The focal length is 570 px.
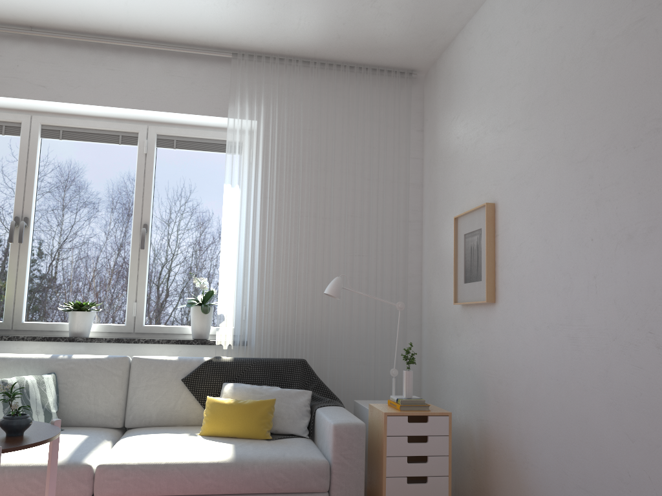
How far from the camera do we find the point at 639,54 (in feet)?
6.54

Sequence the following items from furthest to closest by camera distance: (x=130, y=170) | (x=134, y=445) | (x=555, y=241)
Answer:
(x=130, y=170) > (x=134, y=445) > (x=555, y=241)

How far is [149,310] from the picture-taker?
3938 mm

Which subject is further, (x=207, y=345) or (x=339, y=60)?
(x=339, y=60)

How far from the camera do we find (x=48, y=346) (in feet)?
11.7

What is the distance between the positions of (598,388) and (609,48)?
1.27 m

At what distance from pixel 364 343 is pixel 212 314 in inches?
40.9

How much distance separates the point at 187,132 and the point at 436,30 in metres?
1.83

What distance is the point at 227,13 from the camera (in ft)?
11.4

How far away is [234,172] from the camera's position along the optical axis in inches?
150

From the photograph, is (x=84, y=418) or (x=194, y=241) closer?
(x=84, y=418)

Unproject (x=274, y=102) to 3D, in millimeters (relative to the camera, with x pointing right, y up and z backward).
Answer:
(-386, 1064, -3914)

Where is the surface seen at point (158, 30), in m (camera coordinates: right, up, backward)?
(-1.11, 1.46, -3.69)

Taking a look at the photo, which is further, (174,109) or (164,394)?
(174,109)

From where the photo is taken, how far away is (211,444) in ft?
9.17

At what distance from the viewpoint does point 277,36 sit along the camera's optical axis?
3.72 m

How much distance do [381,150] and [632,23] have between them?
212 centimetres

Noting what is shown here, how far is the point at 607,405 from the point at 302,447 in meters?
1.44

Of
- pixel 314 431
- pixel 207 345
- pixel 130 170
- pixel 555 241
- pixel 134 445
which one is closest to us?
pixel 555 241

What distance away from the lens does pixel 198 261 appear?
4.03 metres

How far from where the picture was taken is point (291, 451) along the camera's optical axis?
2.75m

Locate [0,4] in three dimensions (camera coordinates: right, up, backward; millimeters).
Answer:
(-1976, 1518, -3433)

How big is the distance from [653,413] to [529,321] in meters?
0.81
